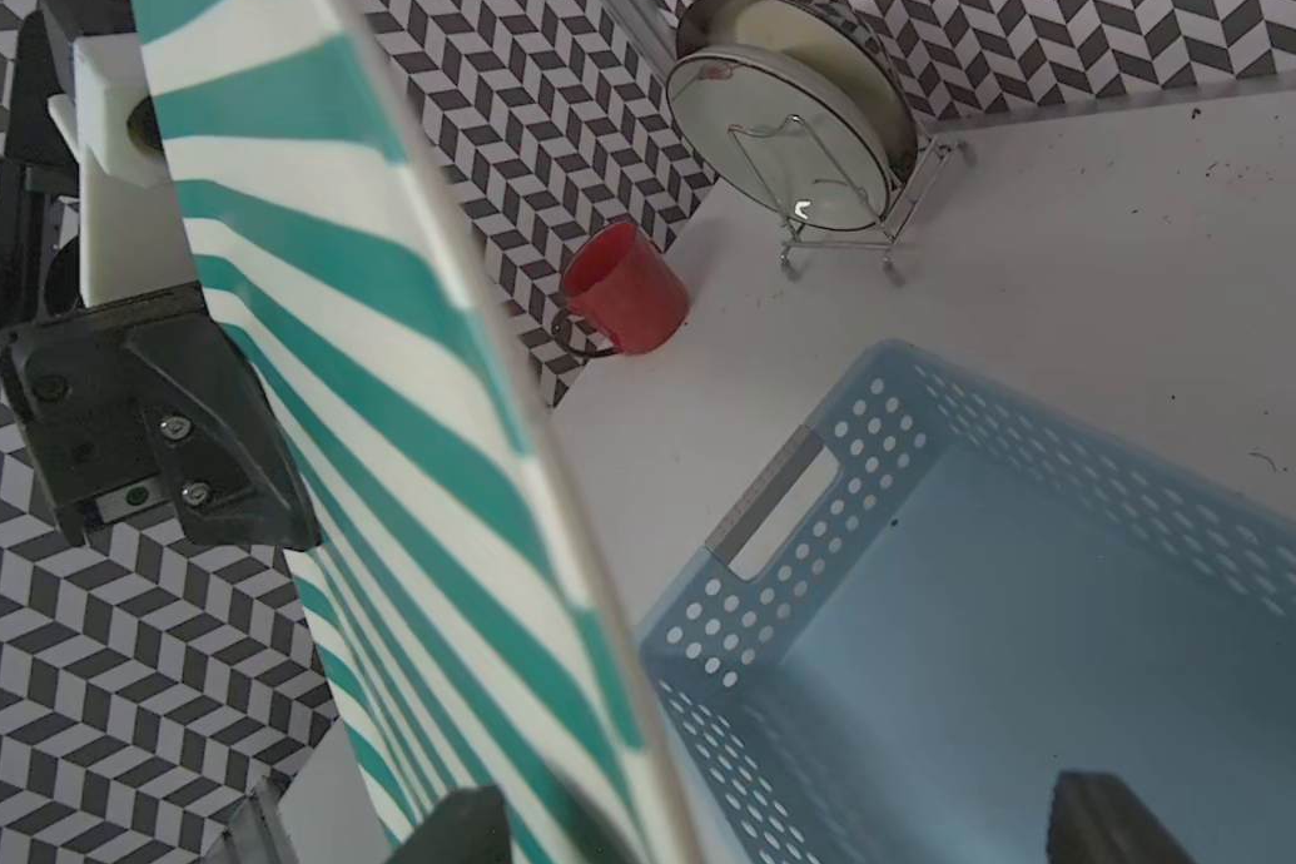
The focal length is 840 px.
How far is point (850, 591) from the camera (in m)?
0.447
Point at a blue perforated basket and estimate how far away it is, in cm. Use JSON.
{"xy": [1019, 610], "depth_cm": 38.7}
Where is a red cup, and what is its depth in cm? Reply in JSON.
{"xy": [627, 291], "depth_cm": 67.9}
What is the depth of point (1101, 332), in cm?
46.1
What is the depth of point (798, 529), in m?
0.456
